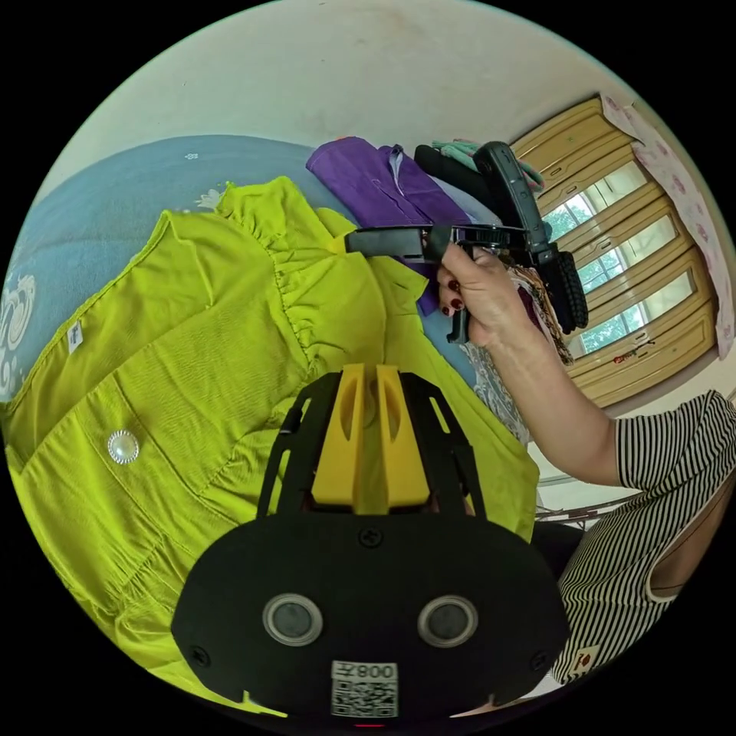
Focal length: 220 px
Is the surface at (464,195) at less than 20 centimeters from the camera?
No.
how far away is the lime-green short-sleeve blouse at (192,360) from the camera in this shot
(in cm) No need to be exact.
Approximately 12 centimeters.
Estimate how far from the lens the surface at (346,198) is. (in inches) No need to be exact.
Approximately 11 inches.
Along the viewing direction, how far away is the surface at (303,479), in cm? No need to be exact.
Approximately 7 centimeters.
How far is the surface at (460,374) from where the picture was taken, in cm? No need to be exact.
Approximately 33 centimeters.
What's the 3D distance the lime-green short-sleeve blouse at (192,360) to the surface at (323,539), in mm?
Approximately 143 millimeters.
